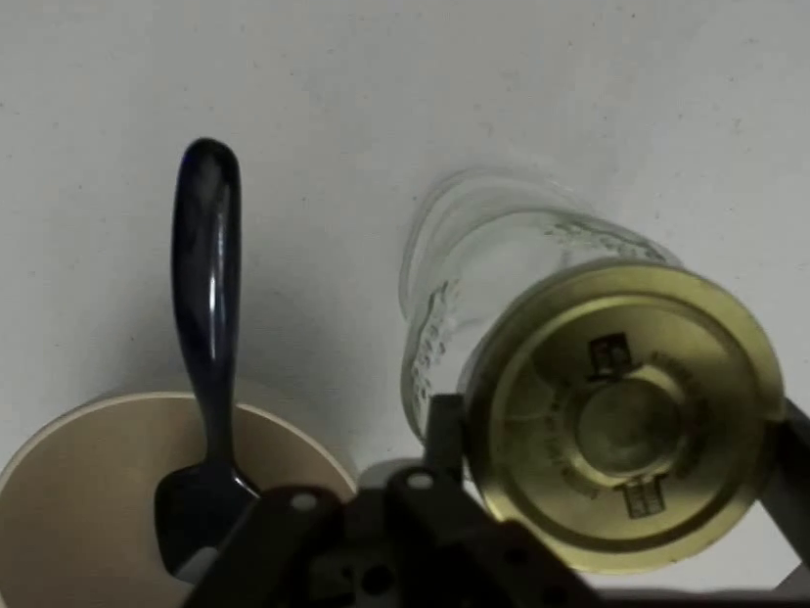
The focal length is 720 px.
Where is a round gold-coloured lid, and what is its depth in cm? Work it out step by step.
Location: (626, 401)
Endpoints: (495, 326), (755, 499)
Size in the image = √((755 - 495)² + (499 - 326)²) = 312 px
True size ≈ 6.6 cm
Depth = focal length · true size / size in the image = 720 · 6.6 / 312 = 15.2 cm
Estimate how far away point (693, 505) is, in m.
0.15
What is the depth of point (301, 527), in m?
0.11
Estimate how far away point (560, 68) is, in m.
0.30
